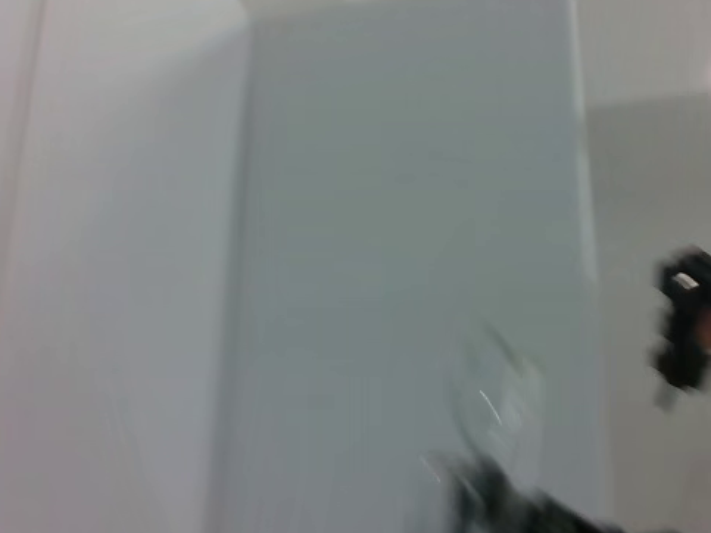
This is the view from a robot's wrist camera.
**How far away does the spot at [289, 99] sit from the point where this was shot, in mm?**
roughly 1069 mm

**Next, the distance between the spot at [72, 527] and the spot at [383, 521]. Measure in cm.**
roughly 31.8 cm

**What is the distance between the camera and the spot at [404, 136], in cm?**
roughly 101.5 cm

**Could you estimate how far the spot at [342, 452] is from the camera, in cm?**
roughly 92.3 cm

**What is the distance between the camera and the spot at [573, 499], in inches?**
roughly 33.5 in

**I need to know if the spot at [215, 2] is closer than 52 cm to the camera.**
nope

